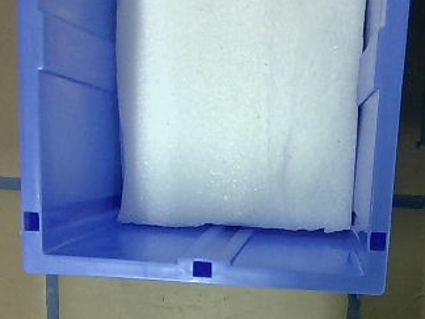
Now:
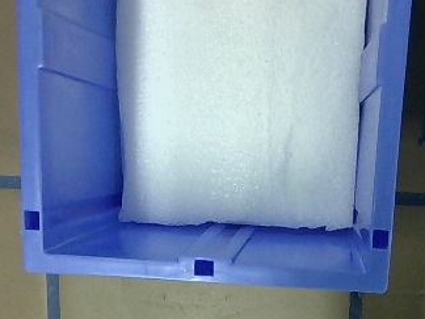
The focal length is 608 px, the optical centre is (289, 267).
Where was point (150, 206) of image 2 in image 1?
[149, 208]
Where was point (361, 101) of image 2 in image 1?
[359, 104]
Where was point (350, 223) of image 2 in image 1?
[348, 226]
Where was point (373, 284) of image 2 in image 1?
[371, 285]
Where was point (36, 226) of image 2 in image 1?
[35, 227]
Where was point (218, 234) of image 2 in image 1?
[217, 235]
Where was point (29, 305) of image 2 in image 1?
[28, 306]
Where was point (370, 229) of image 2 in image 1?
[368, 231]
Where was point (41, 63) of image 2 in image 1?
[41, 65]
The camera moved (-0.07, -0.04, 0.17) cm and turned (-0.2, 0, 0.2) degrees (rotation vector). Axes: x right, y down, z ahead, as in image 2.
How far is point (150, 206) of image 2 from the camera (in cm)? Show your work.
Match in image 1: (149, 208)
Lens distortion: small
Without the rotation = (149, 208) rotated by (0.2, 0, -0.2) degrees = (149, 206)
Shift in x = 149 - 150 = -1 px, too small to triangulate
Depth by eye ~ 43.3 cm
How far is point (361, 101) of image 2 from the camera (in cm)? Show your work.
Match in image 1: (359, 104)
Lens distortion: small
Without the rotation = (359, 104) rotated by (0.2, 0, -0.2) degrees = (358, 101)
Shift in x = 358 - 361 = -3 px, too small to triangulate
Depth by eye ~ 40.8 cm
